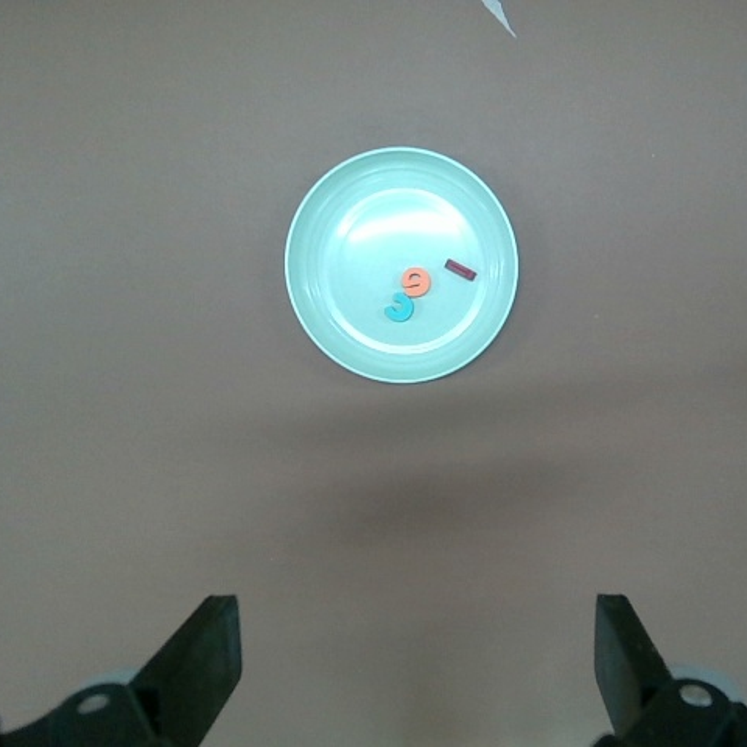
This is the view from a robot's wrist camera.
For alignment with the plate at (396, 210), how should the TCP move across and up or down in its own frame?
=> 4.3 centimetres left; 17.6 centimetres up.
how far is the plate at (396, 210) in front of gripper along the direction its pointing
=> ~37.2 centimetres.
